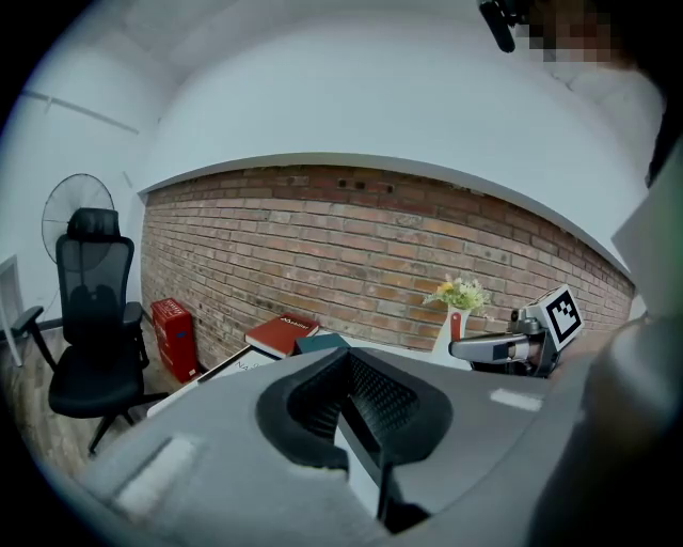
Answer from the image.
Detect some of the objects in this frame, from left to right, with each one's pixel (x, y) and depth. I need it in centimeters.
1. red book: [276, 337]; 49.5 cm
2. teal book: [303, 345]; 42.9 cm
3. white flower vase: [440, 354]; 47.4 cm
4. yellow white flower bouquet: [460, 294]; 44.5 cm

